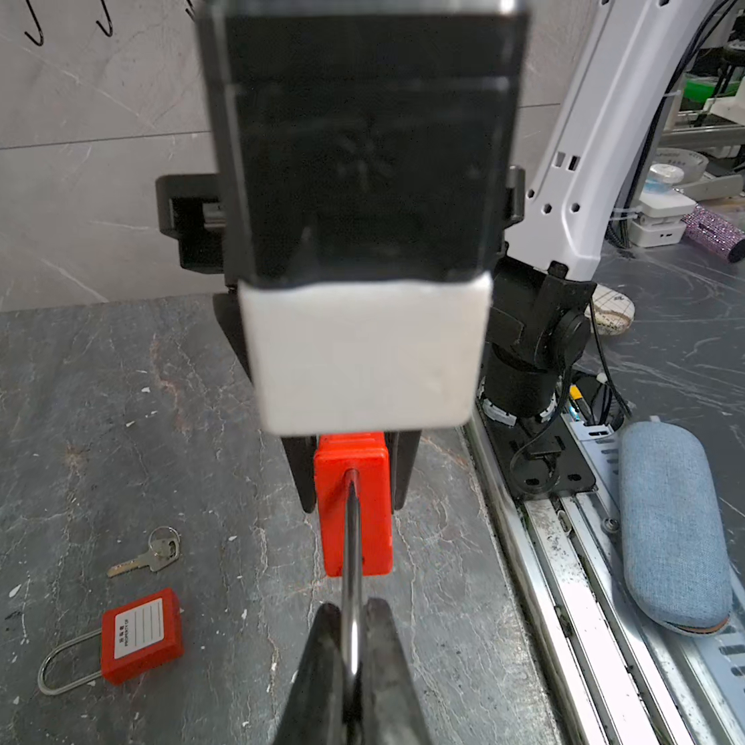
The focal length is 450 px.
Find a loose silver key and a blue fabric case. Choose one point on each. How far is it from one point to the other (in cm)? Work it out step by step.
Loose silver key: pixel (159, 557), depth ≈ 34.8 cm
Blue fabric case: pixel (671, 520), depth ≈ 31.2 cm
Offset in the image plane ≈ 37.3 cm
Depth offset = 34.8 − 31.2 = 3.6 cm
Straight-line distance = √(offset in the image plane² + depth offset²) = √(37.3² + 3.6²) = 37.5 cm
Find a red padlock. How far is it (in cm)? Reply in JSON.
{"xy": [352, 507], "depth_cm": 11.1}
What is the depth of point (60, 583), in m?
0.34
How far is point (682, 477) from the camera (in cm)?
33.4
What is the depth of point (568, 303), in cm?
32.9
